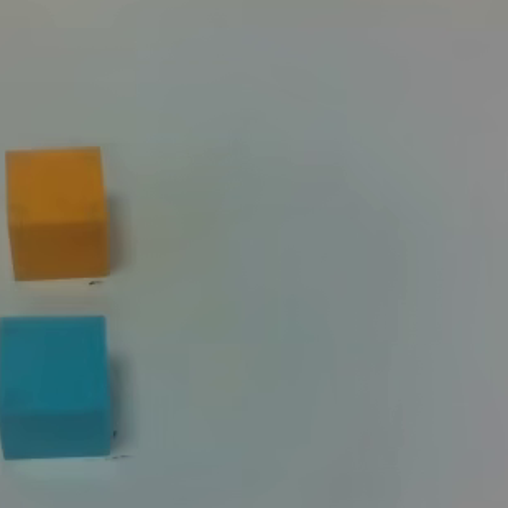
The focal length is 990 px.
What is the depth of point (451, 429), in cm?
39.1
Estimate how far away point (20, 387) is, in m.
0.36
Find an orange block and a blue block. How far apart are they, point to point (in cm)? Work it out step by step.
Orange block: pixel (58, 201), depth ≈ 41.0 cm
Blue block: pixel (55, 374), depth ≈ 36.1 cm
Offset in the image plane ≈ 6.9 cm
Depth offset = 41.0 - 36.1 = 4.9 cm
Straight-line distance = √(offset in the image plane² + depth offset²) = √(6.9² + 4.9²) = 8.5 cm
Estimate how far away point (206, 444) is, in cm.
38.8
